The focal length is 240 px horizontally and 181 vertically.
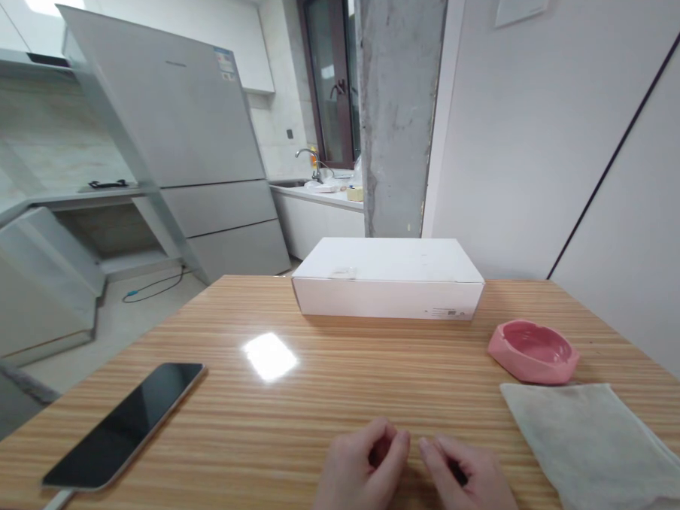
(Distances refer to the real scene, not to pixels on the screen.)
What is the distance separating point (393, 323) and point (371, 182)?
0.609 metres

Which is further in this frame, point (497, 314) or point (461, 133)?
point (461, 133)

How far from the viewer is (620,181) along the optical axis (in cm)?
36.2

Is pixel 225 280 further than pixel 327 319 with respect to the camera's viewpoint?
Yes

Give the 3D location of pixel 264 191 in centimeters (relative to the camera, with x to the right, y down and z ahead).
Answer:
(-45.6, -52.3, 152.4)

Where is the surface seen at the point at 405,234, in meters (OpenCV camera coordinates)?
(0.228, -0.096, 0.782)

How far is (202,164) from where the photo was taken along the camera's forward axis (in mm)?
1298

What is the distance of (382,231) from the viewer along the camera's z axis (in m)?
0.866

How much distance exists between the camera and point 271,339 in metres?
0.459

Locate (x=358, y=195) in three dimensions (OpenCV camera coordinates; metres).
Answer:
(0.086, -0.355, 1.039)

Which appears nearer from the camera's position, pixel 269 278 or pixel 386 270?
pixel 386 270

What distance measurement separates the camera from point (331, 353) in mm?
408

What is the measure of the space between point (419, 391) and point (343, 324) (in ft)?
0.627

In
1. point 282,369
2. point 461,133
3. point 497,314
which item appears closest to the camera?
point 282,369

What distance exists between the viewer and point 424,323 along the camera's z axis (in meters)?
0.456

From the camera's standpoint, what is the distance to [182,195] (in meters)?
1.346

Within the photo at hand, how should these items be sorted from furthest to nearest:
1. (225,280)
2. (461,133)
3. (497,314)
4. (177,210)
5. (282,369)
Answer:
(177,210)
(225,280)
(461,133)
(497,314)
(282,369)

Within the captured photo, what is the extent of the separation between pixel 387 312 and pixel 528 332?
242 mm

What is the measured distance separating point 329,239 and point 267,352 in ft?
1.093

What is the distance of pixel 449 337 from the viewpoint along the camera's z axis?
0.414 meters

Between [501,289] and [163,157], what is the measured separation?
153.7cm

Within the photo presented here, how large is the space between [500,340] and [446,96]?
71.9 cm

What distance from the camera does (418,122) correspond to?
1.826ft
